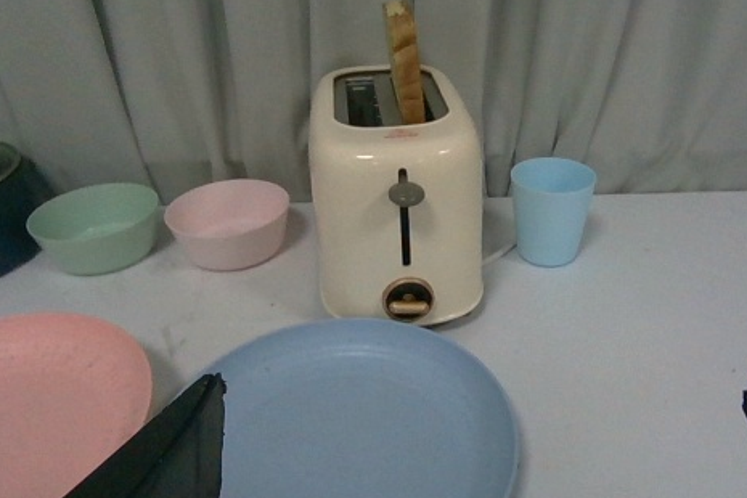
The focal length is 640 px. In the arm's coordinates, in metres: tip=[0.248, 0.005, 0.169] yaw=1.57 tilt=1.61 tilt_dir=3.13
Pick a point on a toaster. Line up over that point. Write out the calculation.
Toaster: at (395, 185)
Spot straight below the gripper: below the image
Gap right in the image ≈ -0.019 m
Gap up in the image ≈ 0.320 m
Image right, in the arm's axes = (cos(yaw), sin(yaw)) = (cos(1.57), sin(1.57)) = (0.001, 1.000)
Image up, in the arm's axes = (-sin(yaw), cos(yaw)) = (-1.000, 0.001)
Move = gap right * image right + gap up * image up = -0.019 * (0.001, 1.000) + 0.320 * (-1.000, 0.001) = (-0.320, -0.019) m
Goal = tip + move = (0.248, 0.005) + (-0.320, -0.019) = (-0.072, -0.014) m
Distance to move = sqrt((-0.320)^2 + (-0.019)^2) = 0.321 m
Already lined up (within 0.02 m)? 0.321 >= 0.02, so no
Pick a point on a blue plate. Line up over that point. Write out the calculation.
Blue plate: at (370, 447)
Spot straight below the gripper: below the image
Gap right in the image ≈ -0.039 m
Gap up in the image ≈ 0.223 m
Image right, in the arm's axes = (cos(yaw), sin(yaw)) = (cos(1.57), sin(1.57)) = (0.001, 1.000)
Image up, in the arm's axes = (-sin(yaw), cos(yaw)) = (-1.000, 0.001)
Move = gap right * image right + gap up * image up = -0.039 * (0.001, 1.000) + 0.223 * (-1.000, 0.001) = (-0.223, -0.039) m
Goal = tip + move = (0.248, 0.005) + (-0.223, -0.039) = (0.025, -0.034) m
Distance to move = sqrt((-0.223)^2 + (-0.039)^2) = 0.226 m
Already lined up (within 0.02 m)? 0.226 >= 0.02, so no
